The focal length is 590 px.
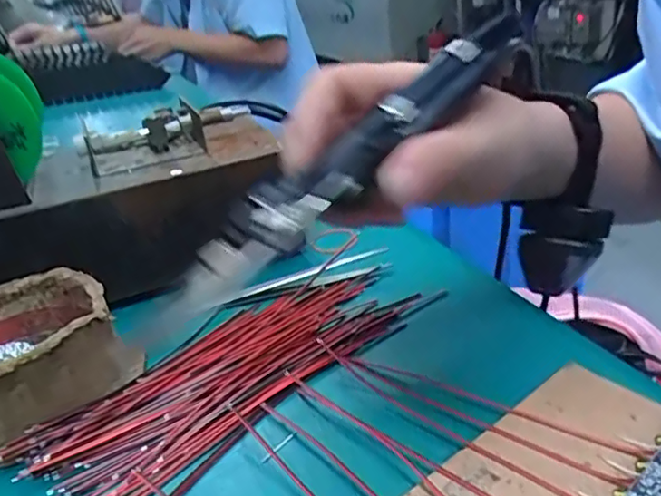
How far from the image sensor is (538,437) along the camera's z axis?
0.213 metres

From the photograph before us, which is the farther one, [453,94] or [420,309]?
[420,309]

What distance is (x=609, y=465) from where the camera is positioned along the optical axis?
19.7 cm

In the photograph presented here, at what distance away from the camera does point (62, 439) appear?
233 millimetres

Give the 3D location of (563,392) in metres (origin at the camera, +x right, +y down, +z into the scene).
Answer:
(0.092, 0.057, 0.231)

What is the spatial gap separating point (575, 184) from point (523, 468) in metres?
0.152

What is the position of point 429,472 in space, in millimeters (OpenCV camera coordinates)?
(35, 79, 205)

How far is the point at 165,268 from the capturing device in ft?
1.109

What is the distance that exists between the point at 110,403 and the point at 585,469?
186 millimetres

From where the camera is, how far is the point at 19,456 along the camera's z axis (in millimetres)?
232

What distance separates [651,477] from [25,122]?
0.305 m

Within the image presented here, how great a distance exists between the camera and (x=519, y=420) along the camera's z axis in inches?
8.72

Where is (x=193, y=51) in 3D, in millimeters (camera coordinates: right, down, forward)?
(-311, -447, 1359)

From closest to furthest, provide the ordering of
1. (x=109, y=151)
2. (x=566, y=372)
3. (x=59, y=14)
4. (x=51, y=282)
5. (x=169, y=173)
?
(x=566, y=372) → (x=51, y=282) → (x=169, y=173) → (x=109, y=151) → (x=59, y=14)

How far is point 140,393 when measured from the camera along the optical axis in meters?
0.253

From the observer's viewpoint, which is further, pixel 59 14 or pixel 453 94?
pixel 59 14

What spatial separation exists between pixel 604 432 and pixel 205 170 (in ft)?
0.770

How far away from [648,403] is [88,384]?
22.6 centimetres

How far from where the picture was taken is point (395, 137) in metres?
0.211

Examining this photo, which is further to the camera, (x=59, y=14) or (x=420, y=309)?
(x=59, y=14)

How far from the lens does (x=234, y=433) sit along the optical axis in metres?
0.234

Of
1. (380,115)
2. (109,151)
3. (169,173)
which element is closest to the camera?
(380,115)

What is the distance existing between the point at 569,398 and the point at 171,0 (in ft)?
5.007
